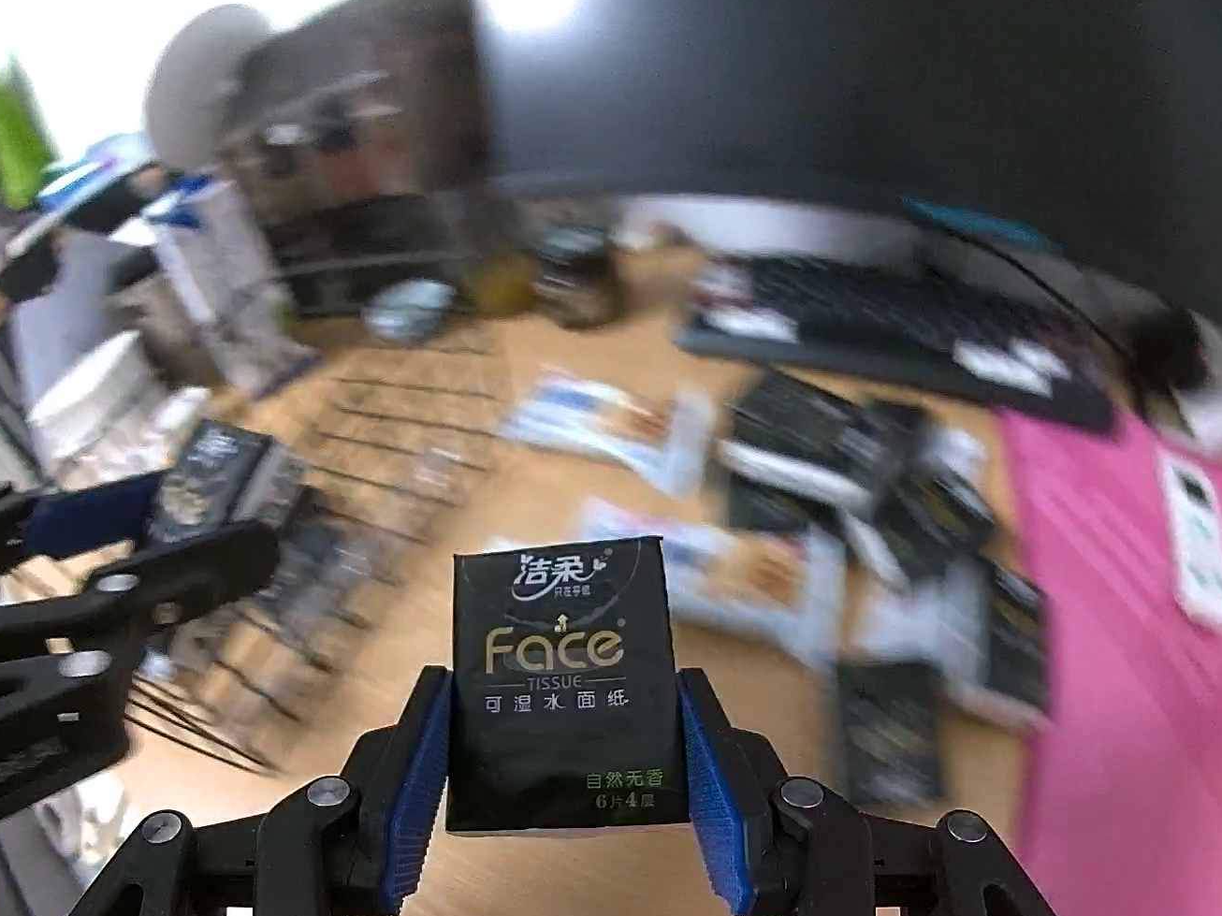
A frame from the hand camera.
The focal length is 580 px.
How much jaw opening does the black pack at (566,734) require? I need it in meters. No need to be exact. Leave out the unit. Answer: 0.04
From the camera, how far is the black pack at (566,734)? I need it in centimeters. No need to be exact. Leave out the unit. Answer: 10
